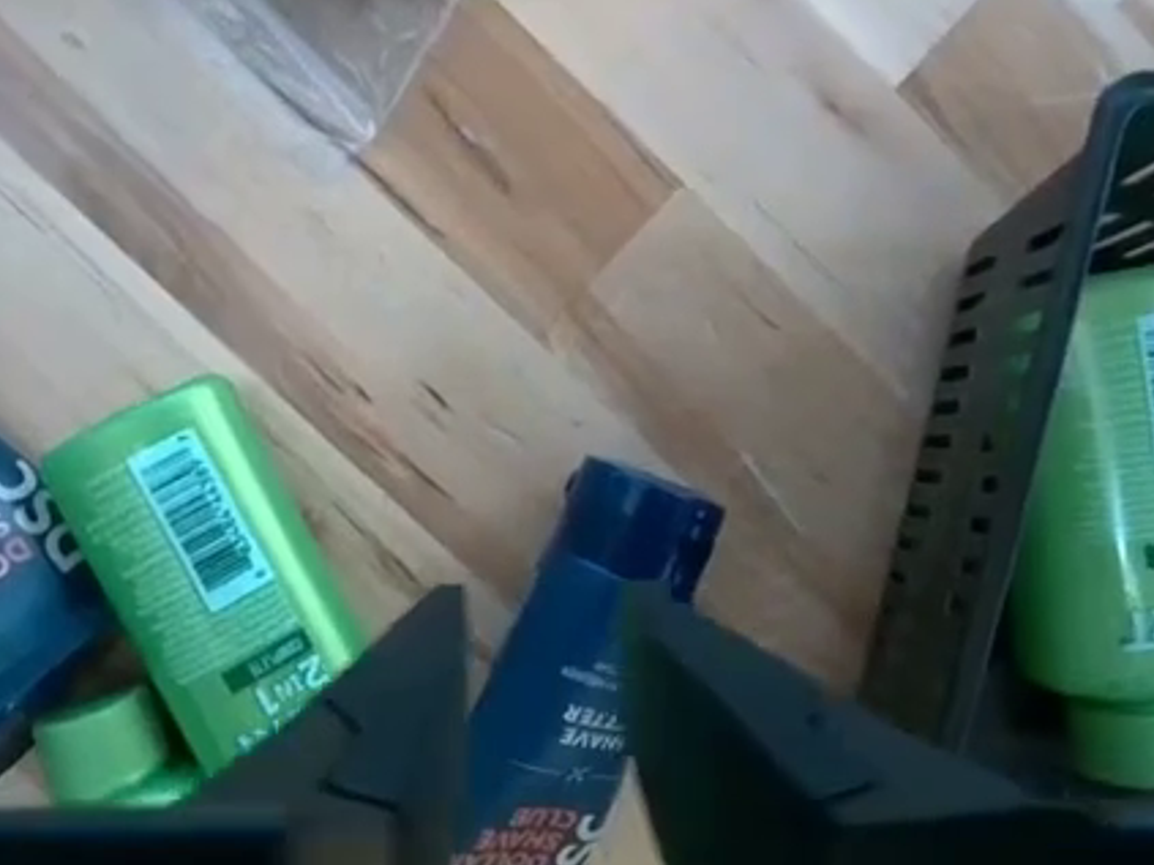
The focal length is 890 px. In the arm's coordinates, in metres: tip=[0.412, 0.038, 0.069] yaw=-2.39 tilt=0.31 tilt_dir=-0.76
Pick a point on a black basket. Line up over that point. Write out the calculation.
Black basket: pixel (999, 435)
Where the gripper would land: (529, 530)
Error right in the picture ≈ 0.076 m
Error up in the picture ≈ 0.021 m
Picture right, in the arm's axes = (cos(yaw), sin(yaw)) = (cos(-2.39), sin(-2.39)) = (-0.731, -0.683)
Picture up, in the arm's axes = (-sin(yaw), cos(yaw)) = (0.683, -0.731)
Move = error right * picture right + error up * picture up = 0.076 * (-0.731, -0.683) + 0.021 * (0.683, -0.731) = (-0.041, -0.067) m
New position = tip + move = (0.412, 0.038) + (-0.041, -0.067) = (0.371, -0.029) m
Distance to move = sqrt((-0.041)^2 + (-0.067)^2) = 0.079 m
Lined up already (within 0.02 m)? 0.079 >= 0.02, so no
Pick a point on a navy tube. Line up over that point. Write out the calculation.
Navy tube: pixel (568, 686)
Where the gripper would land: (529, 530)
Error right in the picture ≈ 0.007 m
Error up in the picture ≈ -0.025 m
Picture right, in the arm's axes = (cos(yaw), sin(yaw)) = (cos(-2.39), sin(-2.39)) = (-0.731, -0.683)
Picture up, in the arm's axes = (-sin(yaw), cos(yaw)) = (0.683, -0.731)
Move = error right * picture right + error up * picture up = 0.007 * (-0.731, -0.683) + (-0.025) * (0.683, -0.731) = (-0.022, 0.013) m
New position = tip + move = (0.412, 0.038) + (-0.022, 0.013) = (0.390, 0.051) m
Distance to move = sqrt((-0.022)^2 + 0.013^2) = 0.026 m
Lined up already (within 0.02 m)? 0.026 >= 0.02, so no
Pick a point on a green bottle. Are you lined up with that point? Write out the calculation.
Green bottle: pixel (1141, 528)
Where the gripper would land: (529, 530)
Error right in the picture ≈ 0.112 m
Error up in the picture ≈ 0.004 m
Picture right, in the arm's axes = (cos(yaw), sin(yaw)) = (cos(-2.39), sin(-2.39)) = (-0.731, -0.683)
Picture up, in the arm's axes = (-sin(yaw), cos(yaw)) = (0.683, -0.731)
Move = error right * picture right + error up * picture up = 0.112 * (-0.731, -0.683) + 0.004 * (0.683, -0.731) = (-0.079, -0.079) m
New position = tip + move = (0.412, 0.038) + (-0.079, -0.079) = (0.333, -0.041) m
Distance to move = sqrt((-0.079)^2 + (-0.079)^2) = 0.112 m
Lined up (within 0.02 m)? 0.112 >= 0.02, so no
